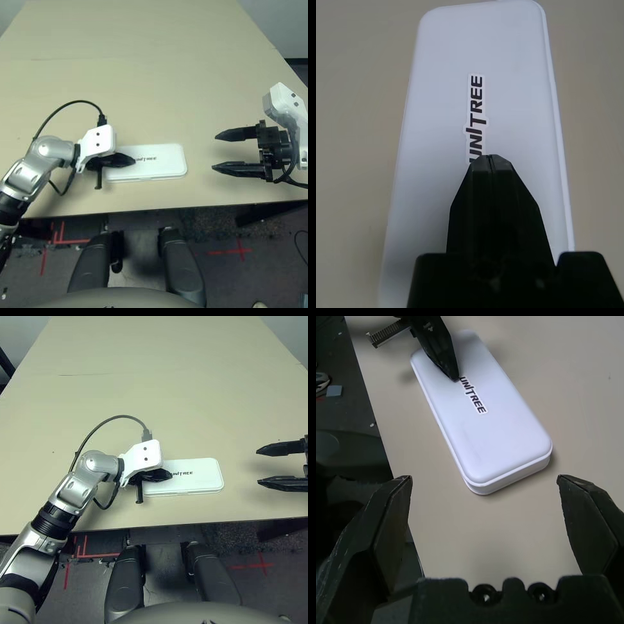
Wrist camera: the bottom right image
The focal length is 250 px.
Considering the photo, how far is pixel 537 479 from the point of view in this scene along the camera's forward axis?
9.32 inches

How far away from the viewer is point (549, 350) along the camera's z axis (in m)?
0.30

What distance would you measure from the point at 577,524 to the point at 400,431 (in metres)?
0.22

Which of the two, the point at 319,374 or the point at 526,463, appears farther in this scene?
the point at 319,374

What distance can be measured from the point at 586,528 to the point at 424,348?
252 millimetres

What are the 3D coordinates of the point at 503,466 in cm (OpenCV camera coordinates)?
(3.0, -0.3, 22.9)

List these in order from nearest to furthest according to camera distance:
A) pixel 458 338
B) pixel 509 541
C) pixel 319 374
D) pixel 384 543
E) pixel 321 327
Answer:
pixel 384 543, pixel 509 541, pixel 458 338, pixel 319 374, pixel 321 327

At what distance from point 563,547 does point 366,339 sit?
36.6 centimetres

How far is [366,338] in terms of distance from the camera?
35.5cm

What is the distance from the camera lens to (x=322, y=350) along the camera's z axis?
1.49 m

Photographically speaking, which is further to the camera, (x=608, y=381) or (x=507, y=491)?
(x=608, y=381)

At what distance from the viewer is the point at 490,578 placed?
0.20 m

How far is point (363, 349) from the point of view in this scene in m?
0.35

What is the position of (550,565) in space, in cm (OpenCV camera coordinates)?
(6.4, 7.7, 20.3)

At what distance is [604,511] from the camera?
0.288 feet

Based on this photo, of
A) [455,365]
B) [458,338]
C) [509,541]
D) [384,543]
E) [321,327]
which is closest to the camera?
[384,543]

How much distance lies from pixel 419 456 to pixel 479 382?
0.10m

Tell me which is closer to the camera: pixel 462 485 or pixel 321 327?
pixel 462 485

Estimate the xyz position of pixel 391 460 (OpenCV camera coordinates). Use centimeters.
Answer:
(-8.3, -1.1, 26.6)

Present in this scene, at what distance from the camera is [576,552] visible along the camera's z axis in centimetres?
10.2

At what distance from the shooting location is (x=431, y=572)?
0.698 feet

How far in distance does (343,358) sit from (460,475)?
1527 mm

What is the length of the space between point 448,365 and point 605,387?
167mm
